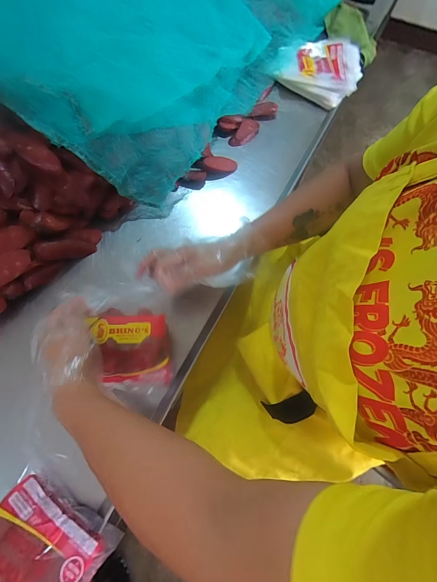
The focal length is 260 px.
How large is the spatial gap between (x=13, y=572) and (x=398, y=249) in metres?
0.480

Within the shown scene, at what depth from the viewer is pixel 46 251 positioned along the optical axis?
410 millimetres

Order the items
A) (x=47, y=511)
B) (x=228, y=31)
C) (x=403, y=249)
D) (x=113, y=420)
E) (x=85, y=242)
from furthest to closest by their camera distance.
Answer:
(x=228, y=31) → (x=85, y=242) → (x=47, y=511) → (x=113, y=420) → (x=403, y=249)

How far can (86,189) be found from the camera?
421mm

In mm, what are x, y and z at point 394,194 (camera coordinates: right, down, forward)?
(145, -81, 212)

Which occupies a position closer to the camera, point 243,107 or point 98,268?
point 98,268

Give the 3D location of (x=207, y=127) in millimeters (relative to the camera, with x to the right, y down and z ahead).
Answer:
(-25, -349, 532)

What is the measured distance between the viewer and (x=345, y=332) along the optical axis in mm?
207

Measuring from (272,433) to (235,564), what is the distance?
0.797 feet

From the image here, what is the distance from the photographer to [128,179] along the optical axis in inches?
17.86

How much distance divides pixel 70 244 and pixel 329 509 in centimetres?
46.2

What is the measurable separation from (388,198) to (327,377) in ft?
0.521

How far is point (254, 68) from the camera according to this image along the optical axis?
25.38 inches

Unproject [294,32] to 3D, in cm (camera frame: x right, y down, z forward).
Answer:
(22.6, -78.6, 73.9)

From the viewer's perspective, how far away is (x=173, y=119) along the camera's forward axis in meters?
0.495

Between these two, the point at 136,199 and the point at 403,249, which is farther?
the point at 136,199

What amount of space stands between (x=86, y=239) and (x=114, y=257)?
0.056 meters

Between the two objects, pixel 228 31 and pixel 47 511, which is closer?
pixel 47 511

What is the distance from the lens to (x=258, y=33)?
2.161ft

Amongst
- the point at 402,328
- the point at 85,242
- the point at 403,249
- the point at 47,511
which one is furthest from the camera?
the point at 85,242

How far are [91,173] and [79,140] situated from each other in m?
0.050

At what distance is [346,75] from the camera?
65.2 centimetres

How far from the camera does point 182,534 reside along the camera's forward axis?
0.644 feet
